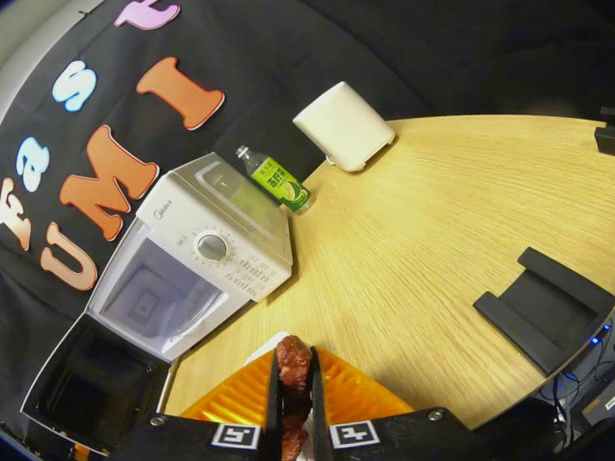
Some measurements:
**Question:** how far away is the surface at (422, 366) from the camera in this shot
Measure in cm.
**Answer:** approximately 15.4 centimetres

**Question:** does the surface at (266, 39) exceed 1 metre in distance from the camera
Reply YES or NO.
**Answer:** NO

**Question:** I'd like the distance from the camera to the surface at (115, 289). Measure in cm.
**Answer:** approximately 41.7 centimetres

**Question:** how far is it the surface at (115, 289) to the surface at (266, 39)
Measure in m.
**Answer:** approximately 0.850 metres

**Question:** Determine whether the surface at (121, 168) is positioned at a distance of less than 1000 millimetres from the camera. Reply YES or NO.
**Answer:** YES

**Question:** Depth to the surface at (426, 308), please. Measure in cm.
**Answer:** approximately 19.5 centimetres

